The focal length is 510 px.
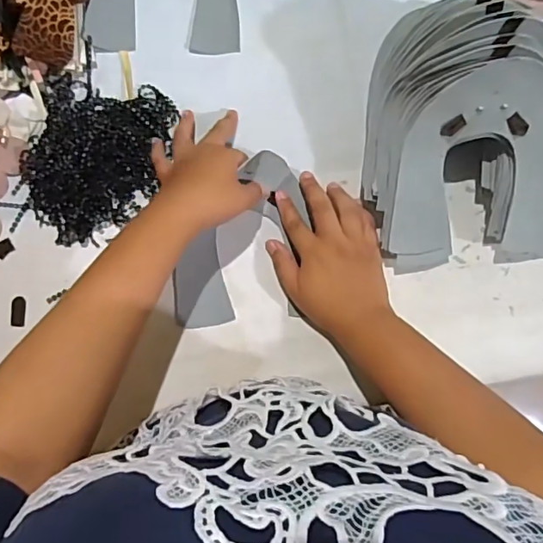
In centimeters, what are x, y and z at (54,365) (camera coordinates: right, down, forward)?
(-13.1, 5.6, 29.9)

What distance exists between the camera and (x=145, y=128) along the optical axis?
46.9 cm

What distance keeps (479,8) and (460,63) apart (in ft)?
0.132

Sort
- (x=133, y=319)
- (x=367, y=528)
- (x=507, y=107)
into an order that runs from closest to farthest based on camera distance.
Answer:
(x=367, y=528) < (x=133, y=319) < (x=507, y=107)

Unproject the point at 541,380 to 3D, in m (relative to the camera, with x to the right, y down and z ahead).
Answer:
(0.627, 0.253, 1.266)

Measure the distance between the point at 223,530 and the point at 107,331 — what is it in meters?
0.177

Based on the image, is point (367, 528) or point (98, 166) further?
point (98, 166)

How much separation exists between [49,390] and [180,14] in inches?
15.45

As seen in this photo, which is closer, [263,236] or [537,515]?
[537,515]

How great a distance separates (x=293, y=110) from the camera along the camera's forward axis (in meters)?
0.498

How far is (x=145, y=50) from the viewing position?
1.626 feet

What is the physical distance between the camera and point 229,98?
497 mm

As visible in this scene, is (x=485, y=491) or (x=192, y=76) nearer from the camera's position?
(x=485, y=491)

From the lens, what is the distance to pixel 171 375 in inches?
18.17

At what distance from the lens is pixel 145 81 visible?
1.610 ft

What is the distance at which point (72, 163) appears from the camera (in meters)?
0.444

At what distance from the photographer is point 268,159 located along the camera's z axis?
46.2 centimetres

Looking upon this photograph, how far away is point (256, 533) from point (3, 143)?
435mm

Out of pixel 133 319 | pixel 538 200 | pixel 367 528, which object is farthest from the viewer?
pixel 538 200

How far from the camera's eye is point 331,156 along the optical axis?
0.492 metres

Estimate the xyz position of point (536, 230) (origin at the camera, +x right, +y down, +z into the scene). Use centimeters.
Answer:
(23.1, -3.7, 47.0)

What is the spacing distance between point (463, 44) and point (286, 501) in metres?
0.358

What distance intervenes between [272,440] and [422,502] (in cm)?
9.0
